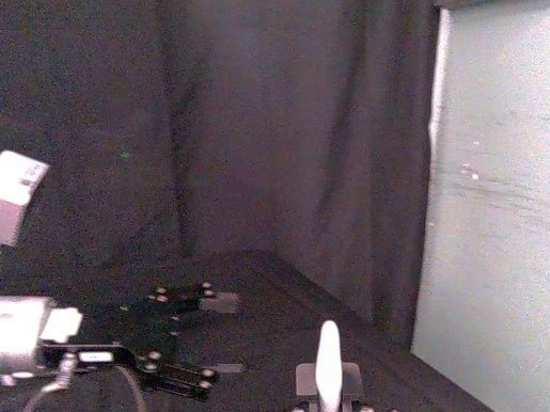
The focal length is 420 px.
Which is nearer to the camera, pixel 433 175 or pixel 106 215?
pixel 106 215

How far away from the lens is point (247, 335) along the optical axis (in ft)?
1.817

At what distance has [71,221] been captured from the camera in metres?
0.725

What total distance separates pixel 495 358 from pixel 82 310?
2.326 ft

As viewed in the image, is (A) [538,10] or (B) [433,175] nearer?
(A) [538,10]

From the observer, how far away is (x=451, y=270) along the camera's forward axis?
810 millimetres

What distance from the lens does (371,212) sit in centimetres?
85.7

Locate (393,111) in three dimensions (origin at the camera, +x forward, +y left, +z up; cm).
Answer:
(79.6, -22.7, 18.0)

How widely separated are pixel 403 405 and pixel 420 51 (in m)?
0.610

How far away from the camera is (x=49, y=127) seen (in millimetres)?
673

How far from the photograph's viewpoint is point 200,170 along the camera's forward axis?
0.781 meters

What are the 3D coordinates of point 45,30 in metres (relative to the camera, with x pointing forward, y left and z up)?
(0.636, 0.334, 0.256)

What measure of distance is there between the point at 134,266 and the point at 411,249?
1.755 ft

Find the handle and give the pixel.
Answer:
(328, 366)

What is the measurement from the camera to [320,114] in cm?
80.1

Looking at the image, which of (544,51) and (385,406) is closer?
(385,406)

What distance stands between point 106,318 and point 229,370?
11.0 centimetres

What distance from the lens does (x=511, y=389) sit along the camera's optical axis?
712mm
